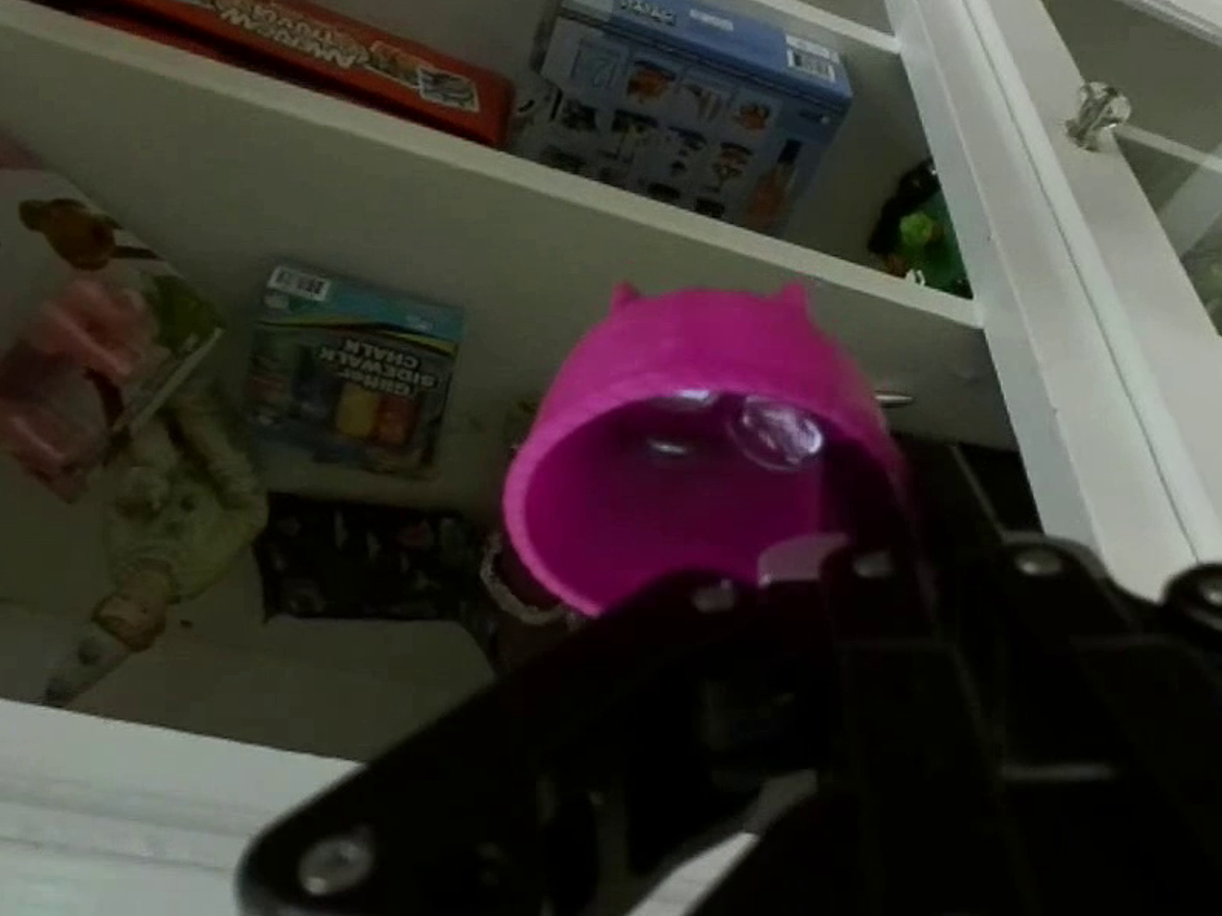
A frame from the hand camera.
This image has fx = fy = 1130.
Q: Find the true width of the chalk box at pixel (353,366). I need it in millimetres. Spell it out.
A: Ninety-four millimetres.
Q: As seen in the photo, which lies farther from the camera: the figurine or the bright pink cup?
A: The figurine.
Q: Check which of the blue box at pixel (685,98) and the chalk box at pixel (353,366) is farther from the camera.
A: The blue box.
